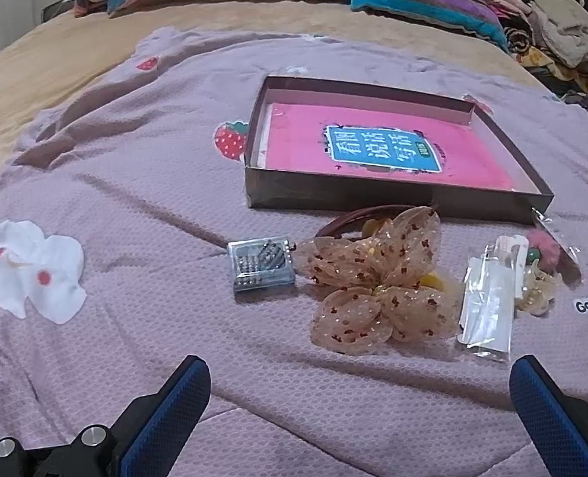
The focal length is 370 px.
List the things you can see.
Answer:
There is a shallow dark box with a pink interior, a sheer speckled bow, small clear plastic packets, a patterned purple cover, colorful fabrics in the background and parts of a gripper.
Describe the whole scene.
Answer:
A pale purple cover with strawberry and white flower patterns is spread over a bed-like surface. A shallow dark box with a pink interior sits toward the back, and a sheer speckled bow and small plastic-wrapped items lie in front of it. Parts of a dark and blue gripper show at the bottom corners, and colorful fabrics are bunched up in the background.
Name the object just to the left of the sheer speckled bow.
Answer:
It is a small, clear plastic packet with dark and silvery contents.
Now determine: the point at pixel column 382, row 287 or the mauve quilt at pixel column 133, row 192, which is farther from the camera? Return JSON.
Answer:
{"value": "mauve quilt"}
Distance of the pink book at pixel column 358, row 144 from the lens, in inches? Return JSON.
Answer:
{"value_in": 16}
